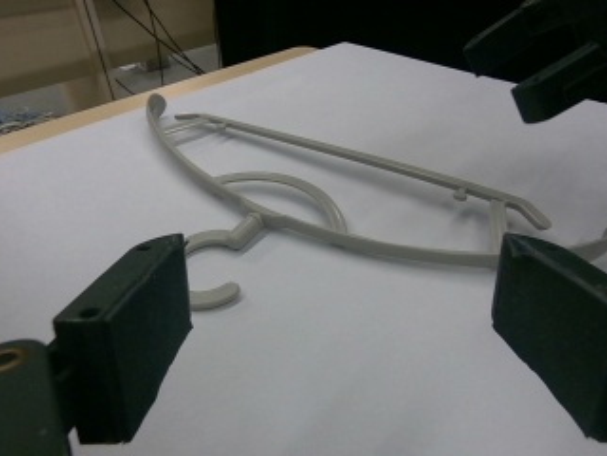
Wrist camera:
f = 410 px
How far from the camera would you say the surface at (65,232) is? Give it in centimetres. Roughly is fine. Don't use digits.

Twenty-nine centimetres

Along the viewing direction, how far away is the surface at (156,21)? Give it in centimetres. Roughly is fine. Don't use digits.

One hundred fifty-two centimetres

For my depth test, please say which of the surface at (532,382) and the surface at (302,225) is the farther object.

The surface at (302,225)

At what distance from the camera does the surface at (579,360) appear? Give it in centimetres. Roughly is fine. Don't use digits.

Seven centimetres

